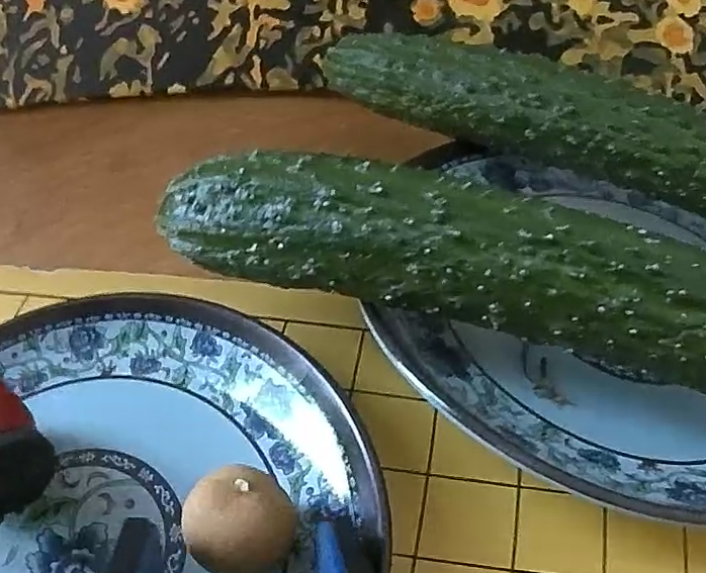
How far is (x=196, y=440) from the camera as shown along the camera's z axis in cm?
15.1

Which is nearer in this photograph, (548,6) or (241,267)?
(241,267)

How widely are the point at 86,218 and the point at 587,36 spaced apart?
24.0cm

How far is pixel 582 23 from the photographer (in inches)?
10.35

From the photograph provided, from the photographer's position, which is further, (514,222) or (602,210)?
(602,210)

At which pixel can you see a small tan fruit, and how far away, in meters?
(238, 521), 0.115 meters

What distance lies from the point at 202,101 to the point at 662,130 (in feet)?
0.712

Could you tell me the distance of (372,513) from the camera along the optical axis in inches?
4.89

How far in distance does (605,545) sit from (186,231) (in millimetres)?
131

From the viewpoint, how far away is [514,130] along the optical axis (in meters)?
0.204

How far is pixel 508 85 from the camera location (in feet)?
0.665

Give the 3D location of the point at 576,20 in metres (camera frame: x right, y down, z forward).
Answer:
(0.109, -0.127, 0.262)

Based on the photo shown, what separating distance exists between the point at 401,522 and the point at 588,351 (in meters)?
0.059

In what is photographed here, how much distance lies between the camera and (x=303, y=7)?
278 mm

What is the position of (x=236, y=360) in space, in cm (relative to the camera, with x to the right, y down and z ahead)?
(-3.1, 2.0, 16.3)

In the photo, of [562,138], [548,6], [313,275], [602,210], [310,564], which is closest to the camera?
[310,564]

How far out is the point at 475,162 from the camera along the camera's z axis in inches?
9.14

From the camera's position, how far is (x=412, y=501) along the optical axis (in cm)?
14.4
